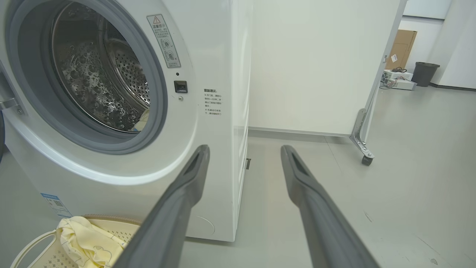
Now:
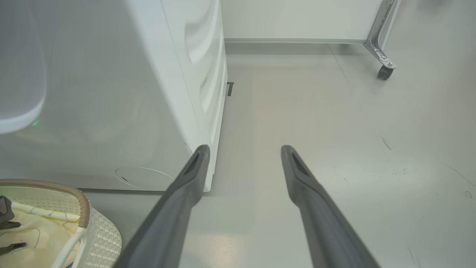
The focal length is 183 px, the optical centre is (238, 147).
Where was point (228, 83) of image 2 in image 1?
[247, 159]
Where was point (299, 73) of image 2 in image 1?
[301, 155]
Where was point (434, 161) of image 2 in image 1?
[406, 233]
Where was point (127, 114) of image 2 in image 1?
[209, 184]
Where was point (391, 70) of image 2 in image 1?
[371, 159]
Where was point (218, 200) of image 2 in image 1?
[240, 250]
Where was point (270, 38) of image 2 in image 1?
[280, 129]
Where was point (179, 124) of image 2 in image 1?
[234, 192]
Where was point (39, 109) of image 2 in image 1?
[160, 177]
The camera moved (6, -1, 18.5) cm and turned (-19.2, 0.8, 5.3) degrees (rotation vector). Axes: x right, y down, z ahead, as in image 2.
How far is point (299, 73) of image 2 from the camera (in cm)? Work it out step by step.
In image 1: (301, 155)
Lens distortion: small
With the camera's turn undone = (301, 155) rotated by (19.2, -0.8, -5.3) degrees = (299, 86)
Shift in y = 86 - 73 = 13 px
Pixels from centre = 86 - 147 = -61 px
Depth = (focal length * move down - pixels from centre * move ahead) / shift = (183 * (-1) - (-61) * 18.5) / 13 = (-183 - (-1128.5)) / 13 = 945.5 / 13 = 72.7 cm
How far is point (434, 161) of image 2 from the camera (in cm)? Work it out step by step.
In image 1: (406, 233)
Lens distortion: too large to triangulate
Depth by eye ≈ 42.8 cm
